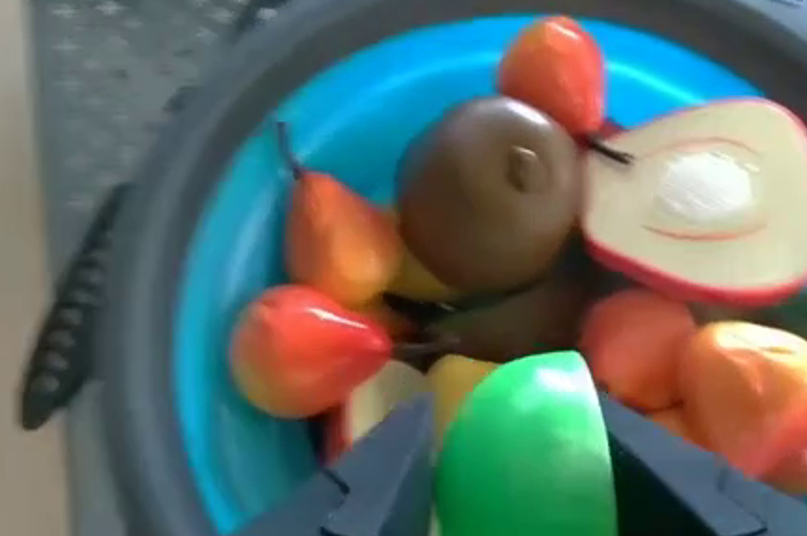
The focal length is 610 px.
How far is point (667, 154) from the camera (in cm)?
15.1
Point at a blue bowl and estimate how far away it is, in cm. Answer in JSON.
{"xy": [199, 347], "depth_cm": 13.3}
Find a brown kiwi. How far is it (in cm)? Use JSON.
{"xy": [488, 186], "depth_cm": 14.2}
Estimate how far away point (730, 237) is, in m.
0.136
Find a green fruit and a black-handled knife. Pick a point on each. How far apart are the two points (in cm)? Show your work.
Green fruit: at (528, 469), depth ≈ 8.2 cm
Black-handled knife: at (66, 347), depth ≈ 18.6 cm
Gap across the image ≈ 13.0 cm
Depth gap = 18.6 - 8.2 = 10.4 cm
Straight-line distance = sqrt(gap across the image^2 + depth gap^2) = sqrt(13.0^2 + 10.4^2) = 16.6 cm
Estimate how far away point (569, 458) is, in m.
0.082
